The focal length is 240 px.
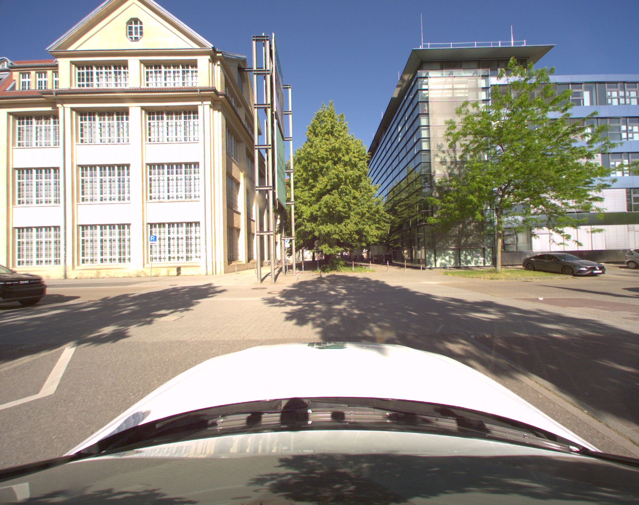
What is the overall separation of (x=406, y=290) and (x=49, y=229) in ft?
101

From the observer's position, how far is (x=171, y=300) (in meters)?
9.33

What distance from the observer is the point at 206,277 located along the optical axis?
18.7 meters

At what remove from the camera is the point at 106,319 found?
6014mm

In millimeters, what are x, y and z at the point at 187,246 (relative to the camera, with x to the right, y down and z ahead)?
(-12340, -376, 21564)

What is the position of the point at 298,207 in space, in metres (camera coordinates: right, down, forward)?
(-2.02, -3.38, 19.02)

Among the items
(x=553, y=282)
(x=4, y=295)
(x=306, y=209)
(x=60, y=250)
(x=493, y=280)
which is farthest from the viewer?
(x=60, y=250)

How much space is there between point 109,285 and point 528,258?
2985 centimetres

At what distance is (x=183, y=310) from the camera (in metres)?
7.13

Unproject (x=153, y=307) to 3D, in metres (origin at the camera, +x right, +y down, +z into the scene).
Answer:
(-5.47, 1.79, 7.66)

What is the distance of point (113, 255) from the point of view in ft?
71.1

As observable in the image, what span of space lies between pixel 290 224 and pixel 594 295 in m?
19.6

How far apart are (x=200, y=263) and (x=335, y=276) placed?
39.3 feet

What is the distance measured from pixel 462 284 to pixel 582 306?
20.2 ft

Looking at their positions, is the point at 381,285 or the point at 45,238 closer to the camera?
the point at 381,285

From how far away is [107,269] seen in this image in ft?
67.6

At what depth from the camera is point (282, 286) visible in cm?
1288

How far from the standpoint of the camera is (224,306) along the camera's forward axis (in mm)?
7651

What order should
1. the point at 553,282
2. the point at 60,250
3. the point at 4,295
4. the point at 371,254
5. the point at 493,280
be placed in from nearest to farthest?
the point at 4,295 → the point at 553,282 → the point at 493,280 → the point at 60,250 → the point at 371,254

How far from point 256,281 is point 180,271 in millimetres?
9648

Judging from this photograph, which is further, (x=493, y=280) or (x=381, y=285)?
(x=493, y=280)

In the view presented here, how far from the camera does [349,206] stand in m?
17.6

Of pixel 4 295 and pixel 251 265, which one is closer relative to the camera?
pixel 4 295
